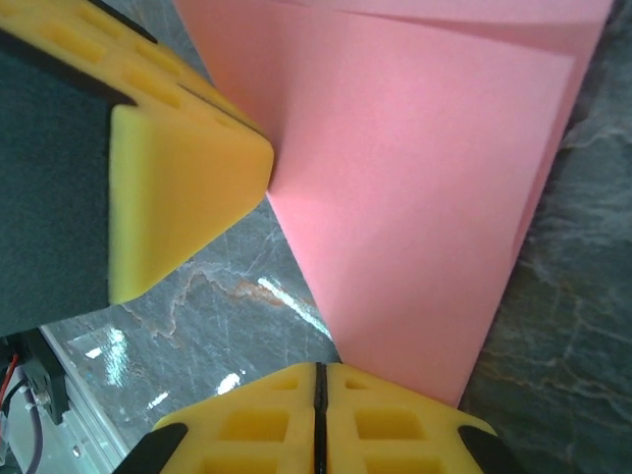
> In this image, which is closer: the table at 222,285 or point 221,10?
point 221,10
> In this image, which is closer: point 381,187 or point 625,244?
point 625,244
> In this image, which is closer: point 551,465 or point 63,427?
point 551,465
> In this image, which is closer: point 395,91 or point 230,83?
point 395,91
